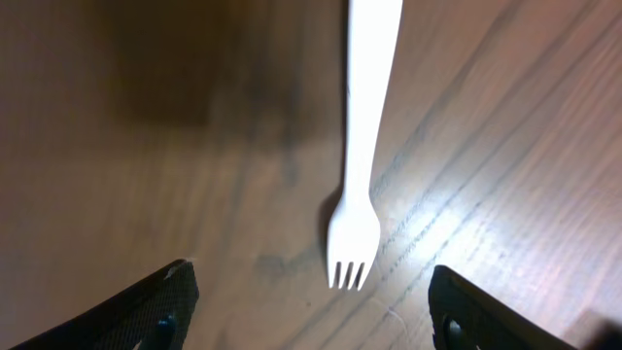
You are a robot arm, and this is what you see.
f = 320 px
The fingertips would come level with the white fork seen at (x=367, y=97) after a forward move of 0.069 metres.
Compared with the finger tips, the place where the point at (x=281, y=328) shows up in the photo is lower.
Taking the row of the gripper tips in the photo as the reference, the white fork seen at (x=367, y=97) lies above it.
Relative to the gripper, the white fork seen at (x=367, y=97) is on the right.
